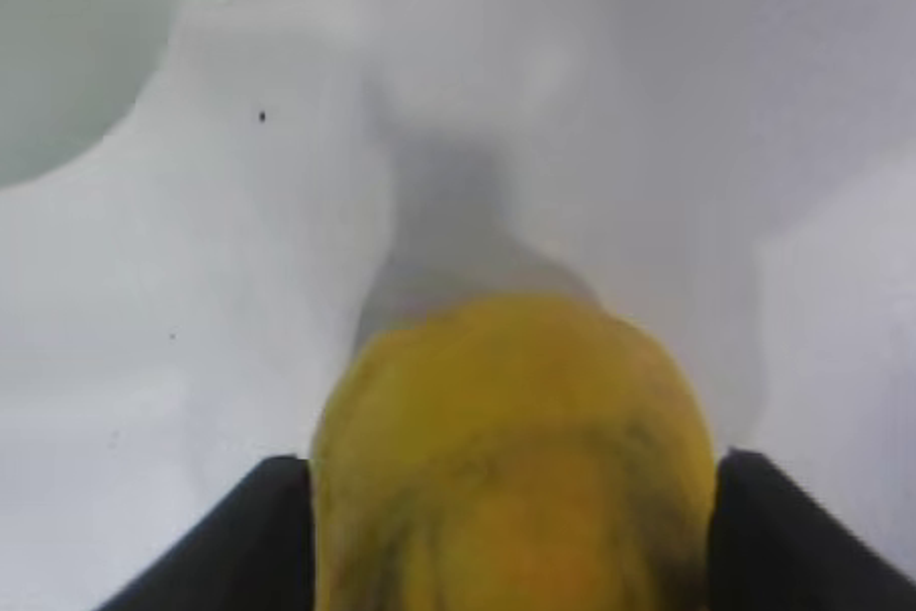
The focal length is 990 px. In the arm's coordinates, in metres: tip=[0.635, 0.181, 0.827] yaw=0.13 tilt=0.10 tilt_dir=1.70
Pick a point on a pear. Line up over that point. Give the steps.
Pear: pixel (512, 543)
Going straight down, the gripper lands at: (510, 527)
Offset right in the picture ≈ 0.000 m
Offset up in the picture ≈ 0.008 m
Picture right, in the arm's axes = (cos(yaw), sin(yaw)) = (cos(0.13), sin(0.13)) = (0.992, 0.130)
Picture up, in the arm's axes = (-sin(yaw), cos(yaw)) = (-0.130, 0.992)
Move = offset right * picture right + offset up * picture up = 0.000 * (0.992, 0.130) + 0.008 * (-0.130, 0.992) = (-0.001, 0.008) m
Goal = tip + move = (0.635, 0.181) + (-0.001, 0.008) = (0.634, 0.189) m
Length of the move = sqrt((-0.001)^2 + 0.008^2) = 0.008 m
Already lined up (within 0.02 m)? 0.008 < 0.02, so yes
